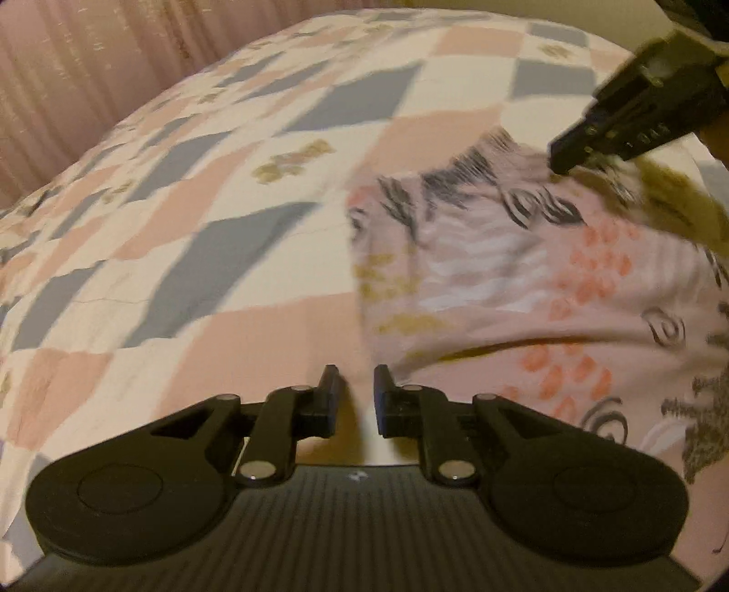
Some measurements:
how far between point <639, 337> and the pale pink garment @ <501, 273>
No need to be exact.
3 inches

